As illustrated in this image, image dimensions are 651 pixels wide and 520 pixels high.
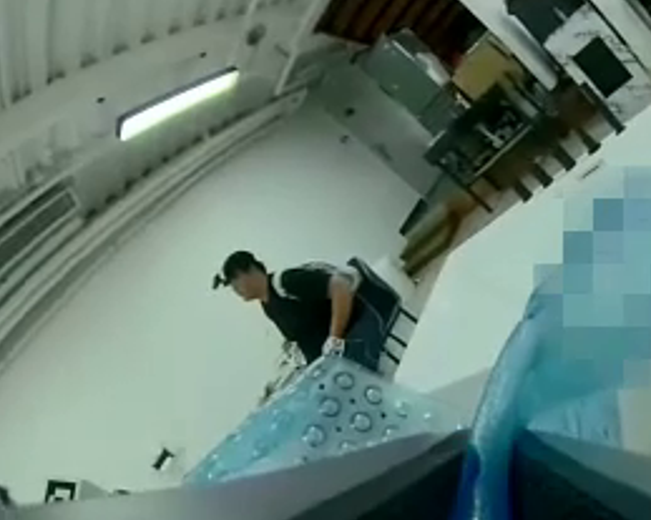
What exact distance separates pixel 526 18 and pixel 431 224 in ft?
9.425

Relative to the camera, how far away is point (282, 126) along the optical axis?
611.1cm

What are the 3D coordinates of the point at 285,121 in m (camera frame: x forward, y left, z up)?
(6.172, 0.715, 2.151)

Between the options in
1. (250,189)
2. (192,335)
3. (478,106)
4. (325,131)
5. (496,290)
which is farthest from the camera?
(325,131)

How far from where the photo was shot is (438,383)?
3.639 ft

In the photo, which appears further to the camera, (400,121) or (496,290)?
(400,121)

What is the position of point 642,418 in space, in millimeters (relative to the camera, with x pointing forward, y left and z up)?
(734, -805, -461)

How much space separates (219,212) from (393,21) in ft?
11.446

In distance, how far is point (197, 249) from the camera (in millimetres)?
4807

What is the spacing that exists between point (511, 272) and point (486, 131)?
3.217m

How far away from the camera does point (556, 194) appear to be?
1.195m

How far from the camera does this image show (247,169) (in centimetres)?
554.2

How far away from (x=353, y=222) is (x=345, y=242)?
1.281 feet

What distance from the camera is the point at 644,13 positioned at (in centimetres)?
213.8

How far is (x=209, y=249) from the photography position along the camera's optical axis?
15.967 ft

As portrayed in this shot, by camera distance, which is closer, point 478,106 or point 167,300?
point 478,106

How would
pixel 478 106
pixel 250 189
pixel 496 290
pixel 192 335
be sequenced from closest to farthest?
pixel 496 290 < pixel 478 106 < pixel 192 335 < pixel 250 189

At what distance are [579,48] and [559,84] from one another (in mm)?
1046

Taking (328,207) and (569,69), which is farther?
(328,207)

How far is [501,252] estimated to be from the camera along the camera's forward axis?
132.9cm

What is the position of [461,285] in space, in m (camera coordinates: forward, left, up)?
(1.486, -0.538, -0.106)

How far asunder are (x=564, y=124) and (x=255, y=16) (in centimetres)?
355.2

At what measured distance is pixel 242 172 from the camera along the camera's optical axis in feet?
17.976
